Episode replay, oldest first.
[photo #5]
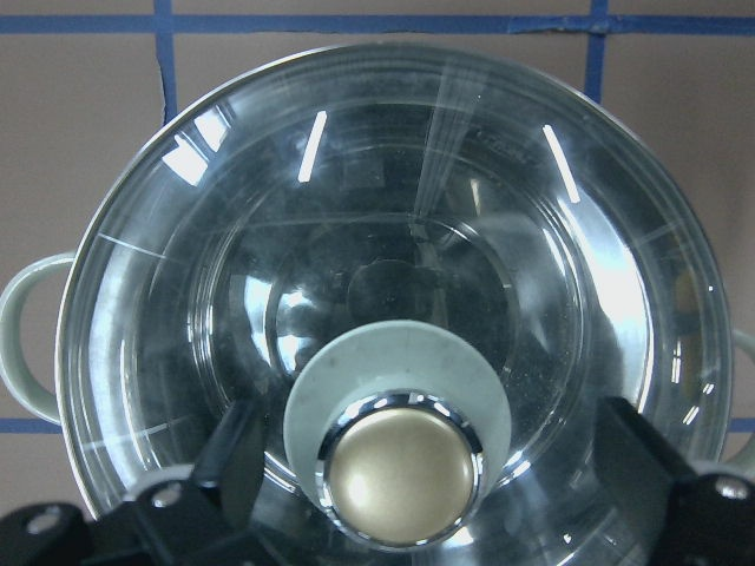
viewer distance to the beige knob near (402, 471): 14 centimetres
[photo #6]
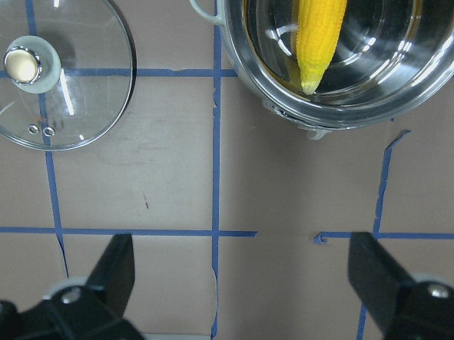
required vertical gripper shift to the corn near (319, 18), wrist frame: up 13 centimetres
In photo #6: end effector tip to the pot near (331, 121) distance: 23 centimetres
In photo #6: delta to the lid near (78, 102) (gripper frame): left 20 centimetres, up 4 centimetres, forward 34 centimetres
